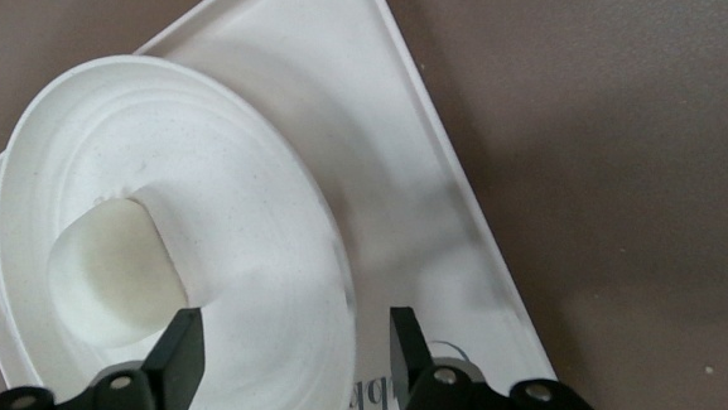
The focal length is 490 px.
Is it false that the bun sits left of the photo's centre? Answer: no
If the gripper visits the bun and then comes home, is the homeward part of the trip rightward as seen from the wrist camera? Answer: yes
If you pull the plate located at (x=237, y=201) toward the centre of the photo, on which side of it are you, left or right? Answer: right
